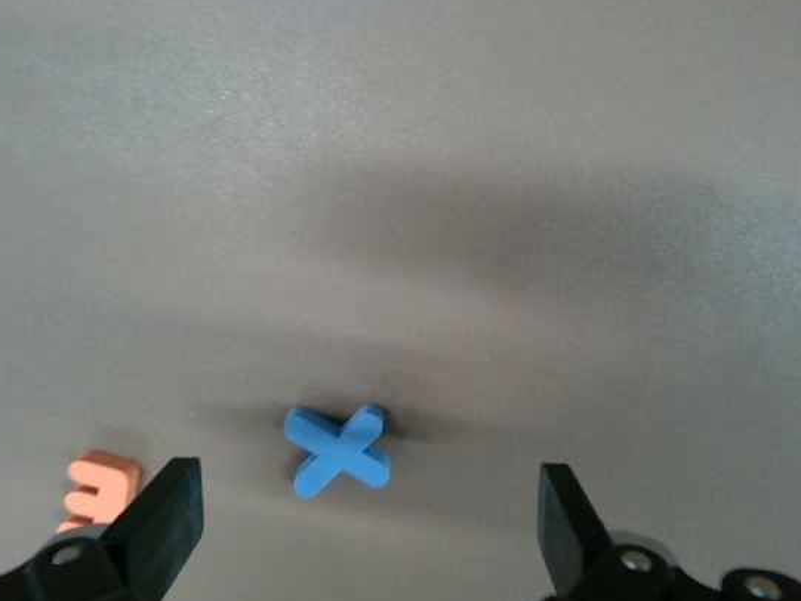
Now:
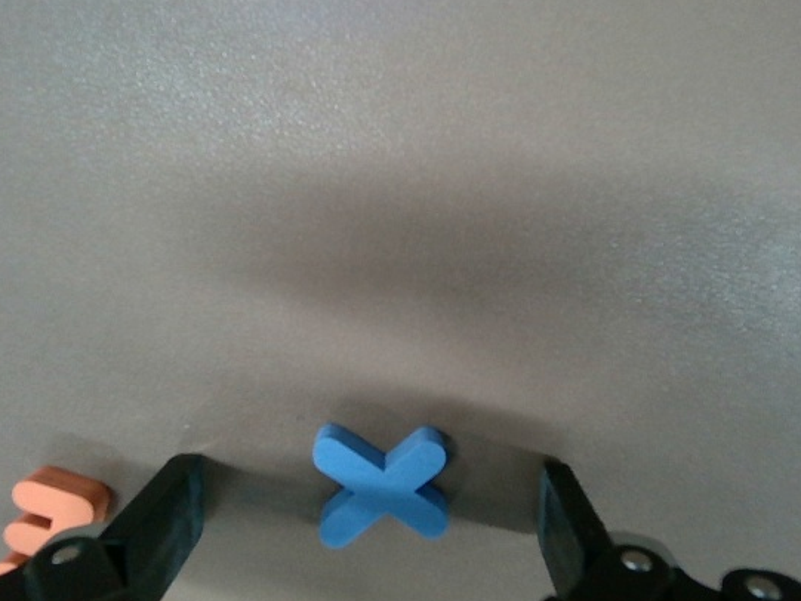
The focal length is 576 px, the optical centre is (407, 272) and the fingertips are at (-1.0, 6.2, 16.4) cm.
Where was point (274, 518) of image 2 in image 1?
[261, 479]
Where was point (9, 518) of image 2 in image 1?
[68, 489]
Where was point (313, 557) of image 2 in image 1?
[293, 507]
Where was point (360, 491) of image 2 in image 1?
[322, 454]
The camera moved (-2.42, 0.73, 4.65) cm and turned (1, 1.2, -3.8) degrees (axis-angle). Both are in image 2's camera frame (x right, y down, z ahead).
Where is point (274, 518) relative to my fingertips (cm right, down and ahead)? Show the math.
In image 1: (261, 479)
Lens distortion: small
Without the rotation = (261, 479) rotated by (-1, -1.2, 3.8) degrees = (233, 481)
Disparity in x = 233 - 274 = -41 px
Pixels from centre = 233 - 407 = -174 px
Depth = (focal length · move right - pixels from centre · move ahead) / disparity = (576 · (-2.42) - (-174) · 4.65) / (-41) = (-1393.92 - (-809.1)) / (-41) = -584.82 / (-41) = 14.3 cm
Right of the camera = (x - centre x) · depth / focal length = (274 - 407) · 14.3 / 576 = -3.3 cm
Down from the camera = (y - centre y) · depth / focal length = (518 - 272) · 14.3 / 576 = 6.1 cm
From the fingertips = (right, down, depth) - fingertips = (-3.3, 6.1, 14.3) - (-1.0, 6.2, 16.4) = (-2.3, -0.1, -2.1) cm
Between the fingers? maybe
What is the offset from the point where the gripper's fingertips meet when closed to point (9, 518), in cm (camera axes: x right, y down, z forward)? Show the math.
In image 1: (68, 489)
Lens distortion: small
Without the rotation = (68, 489) rotated by (-1, -1.2, 3.8) degrees = (35, 480)
Disparity in y = 480 - 518 = -38 px
Pixels from centre = 480 - 272 = 208 px
Depth = (focal length · move down - pixels from centre · move ahead) / disparity = (576 · 0.73 - 208 · 4.65) / (-38) = (420.48 - 967.2) / (-38) = -546.72 / (-38) = 14.4 cm
Right of the camera ≈ -10.1 cm
Down from the camera ≈ 6.2 cm
From the fingertips = (right, down, depth) - fingertips = (-10.1, 6.2, 14.4) - (-1.0, 6.2, 16.4) = (-9.1, 0.0, -2.0) cm
Between the fingers? no
